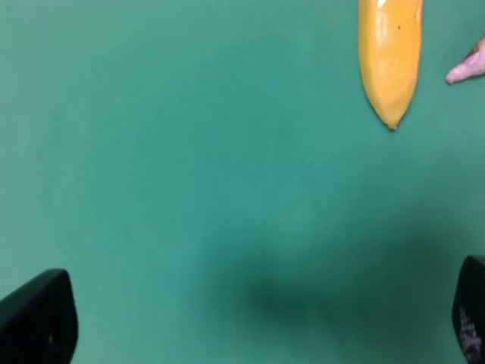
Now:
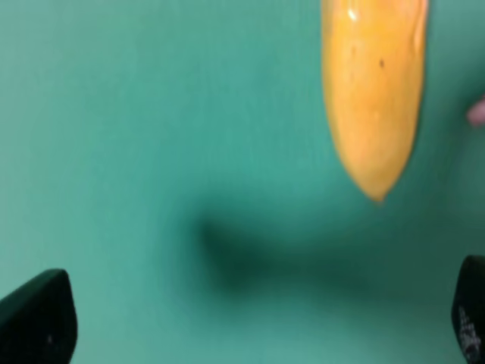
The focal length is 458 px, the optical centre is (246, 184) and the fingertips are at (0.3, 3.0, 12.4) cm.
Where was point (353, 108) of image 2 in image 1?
[381, 55]
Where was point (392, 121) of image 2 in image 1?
[406, 65]
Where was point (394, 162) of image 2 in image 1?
[405, 95]
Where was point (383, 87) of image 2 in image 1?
[400, 42]
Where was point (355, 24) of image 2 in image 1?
[382, 4]
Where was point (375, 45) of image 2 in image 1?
[395, 17]
